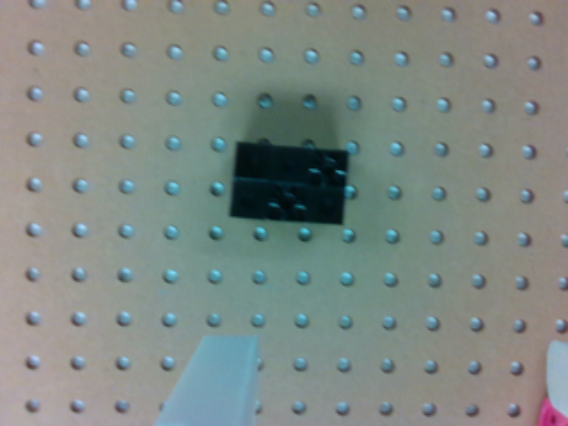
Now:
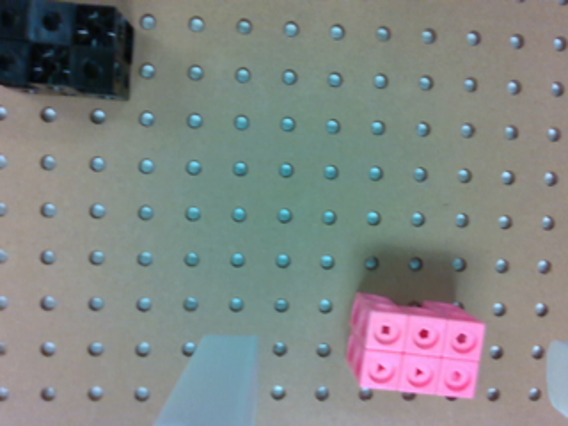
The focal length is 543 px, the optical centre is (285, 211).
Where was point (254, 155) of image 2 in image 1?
[448, 268]
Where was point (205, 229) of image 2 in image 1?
[400, 339]
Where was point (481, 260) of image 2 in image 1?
out of view
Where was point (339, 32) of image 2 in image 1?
[531, 152]
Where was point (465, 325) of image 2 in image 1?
out of view
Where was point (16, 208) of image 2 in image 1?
[230, 320]
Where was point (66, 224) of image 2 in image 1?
[274, 334]
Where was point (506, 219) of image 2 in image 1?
out of view
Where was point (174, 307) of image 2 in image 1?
[371, 413]
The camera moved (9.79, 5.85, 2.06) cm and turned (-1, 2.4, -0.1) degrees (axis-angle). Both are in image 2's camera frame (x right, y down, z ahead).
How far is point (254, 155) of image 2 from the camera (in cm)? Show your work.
Same point in image 1: (448, 268)
Lens distortion: small
With the camera's turn undone = (448, 268) rotated by (1, -2.4, 0.1) degrees = (423, 258)
Parallax in x = 423 - 254 = 169 px
Pixels from centre = 423 - 285 = 138 px
Depth = (focal length * move right - pixels from centre * move ahead) / parallax = (543 * 9.79 - 138 * 2.06) / 169 = (5315.97 - 284.28) / 169 = 5031.69 / 169 = 29.8 cm
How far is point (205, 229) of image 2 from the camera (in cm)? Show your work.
Same point in image 1: (400, 339)
Lens distortion: small
With the camera's turn undone = (400, 339) rotated by (1, -2.4, 0.1) degrees = (376, 328)
Parallax in x = 376 - 205 = 171 px
Pixels from centre = 376 - 285 = 91 px
Depth = (focal length * move right - pixels from centre * move ahead) / parallax = (543 * 9.79 - 91 * 2.06) / 171 = (5315.97 - 187.46) / 171 = 5128.51 / 171 = 30.0 cm
